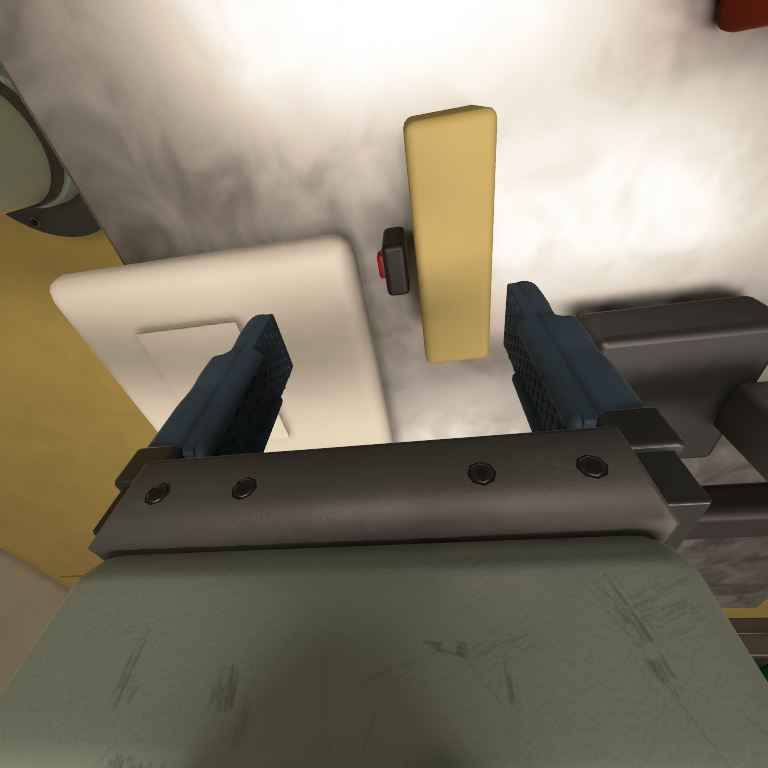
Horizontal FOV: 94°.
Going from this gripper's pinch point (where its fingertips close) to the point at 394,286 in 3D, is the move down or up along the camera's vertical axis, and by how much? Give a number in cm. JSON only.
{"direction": "up", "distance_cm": 4.4}

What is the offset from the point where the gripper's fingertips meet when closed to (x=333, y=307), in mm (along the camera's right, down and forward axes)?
(-43, -37, 131)

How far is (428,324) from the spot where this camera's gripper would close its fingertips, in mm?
116

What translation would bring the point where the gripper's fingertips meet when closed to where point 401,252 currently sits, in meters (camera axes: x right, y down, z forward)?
(0.009, -0.062, 0.080)

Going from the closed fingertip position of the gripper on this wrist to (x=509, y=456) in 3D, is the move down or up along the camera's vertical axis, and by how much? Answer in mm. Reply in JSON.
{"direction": "down", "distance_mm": 36}

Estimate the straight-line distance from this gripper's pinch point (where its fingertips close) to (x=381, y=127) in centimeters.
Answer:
17.0

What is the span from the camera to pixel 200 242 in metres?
0.289

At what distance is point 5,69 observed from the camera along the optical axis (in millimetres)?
225

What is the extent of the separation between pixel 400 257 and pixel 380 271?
0.077 ft

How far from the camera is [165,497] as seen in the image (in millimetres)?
67

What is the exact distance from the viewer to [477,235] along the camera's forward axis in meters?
0.221

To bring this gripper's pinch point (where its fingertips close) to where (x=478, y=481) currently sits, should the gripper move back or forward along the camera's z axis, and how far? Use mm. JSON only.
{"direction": "back", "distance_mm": 92}

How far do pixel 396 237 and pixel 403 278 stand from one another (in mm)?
27

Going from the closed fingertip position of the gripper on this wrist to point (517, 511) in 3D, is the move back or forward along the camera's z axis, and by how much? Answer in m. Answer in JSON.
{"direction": "back", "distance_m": 0.097}

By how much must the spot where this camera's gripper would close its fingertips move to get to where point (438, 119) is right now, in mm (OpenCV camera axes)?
(26, -115, 35)

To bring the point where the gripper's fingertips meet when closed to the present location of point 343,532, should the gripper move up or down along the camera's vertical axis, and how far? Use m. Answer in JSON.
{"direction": "down", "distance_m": 0.047}

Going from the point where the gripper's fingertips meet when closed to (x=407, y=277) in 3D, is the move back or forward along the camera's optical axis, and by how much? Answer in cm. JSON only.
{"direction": "forward", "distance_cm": 9.2}

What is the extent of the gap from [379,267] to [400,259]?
0.072 feet

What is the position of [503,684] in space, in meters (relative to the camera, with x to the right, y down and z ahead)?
(0.013, 0.033, 0.039)

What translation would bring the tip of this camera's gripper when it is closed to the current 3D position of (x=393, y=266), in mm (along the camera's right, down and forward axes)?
(4, -55, 85)
